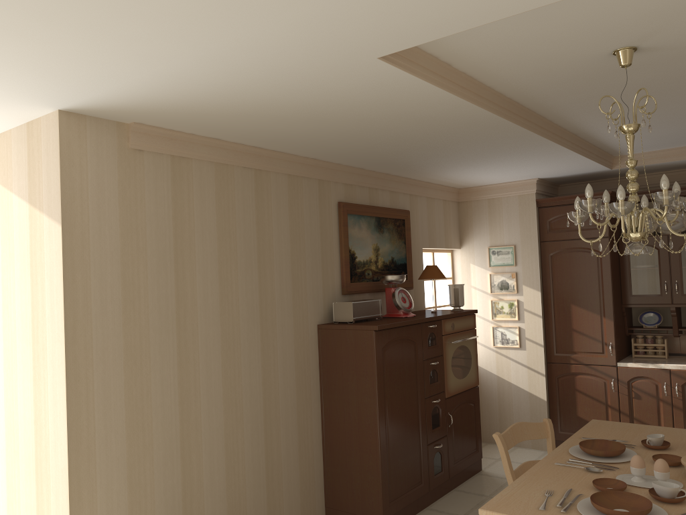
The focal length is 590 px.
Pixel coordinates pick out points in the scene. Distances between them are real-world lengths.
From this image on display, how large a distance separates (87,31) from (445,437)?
12.1 ft

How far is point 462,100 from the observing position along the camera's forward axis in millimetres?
2892

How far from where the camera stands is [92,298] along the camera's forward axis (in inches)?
111

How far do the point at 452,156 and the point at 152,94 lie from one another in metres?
2.33

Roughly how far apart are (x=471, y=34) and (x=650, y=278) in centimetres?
378

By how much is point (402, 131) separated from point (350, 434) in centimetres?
200

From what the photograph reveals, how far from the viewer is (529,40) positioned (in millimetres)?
2432

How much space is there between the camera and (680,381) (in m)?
4.82

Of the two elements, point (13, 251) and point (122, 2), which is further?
point (13, 251)

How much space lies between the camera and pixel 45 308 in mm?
2822

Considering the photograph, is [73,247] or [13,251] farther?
[13,251]

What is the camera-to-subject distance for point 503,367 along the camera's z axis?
569 cm

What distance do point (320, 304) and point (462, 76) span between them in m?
1.95

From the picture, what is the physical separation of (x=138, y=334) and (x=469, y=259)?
12.2 ft

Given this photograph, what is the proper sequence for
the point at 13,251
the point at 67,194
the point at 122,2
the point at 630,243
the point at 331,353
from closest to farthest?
the point at 122,2, the point at 67,194, the point at 13,251, the point at 331,353, the point at 630,243

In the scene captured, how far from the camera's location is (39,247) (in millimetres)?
2854

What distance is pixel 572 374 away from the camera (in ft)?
17.5

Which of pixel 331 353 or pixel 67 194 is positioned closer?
pixel 67 194

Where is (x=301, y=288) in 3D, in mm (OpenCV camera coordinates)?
(-279, 211, 4024)

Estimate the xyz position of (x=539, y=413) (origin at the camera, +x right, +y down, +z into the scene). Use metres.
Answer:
(1.81, 1.44, 5.48)

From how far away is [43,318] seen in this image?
9.29ft

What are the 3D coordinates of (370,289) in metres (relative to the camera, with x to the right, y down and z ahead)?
(0.21, 0.25, 4.59)

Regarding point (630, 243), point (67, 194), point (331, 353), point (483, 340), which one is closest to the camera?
point (67, 194)
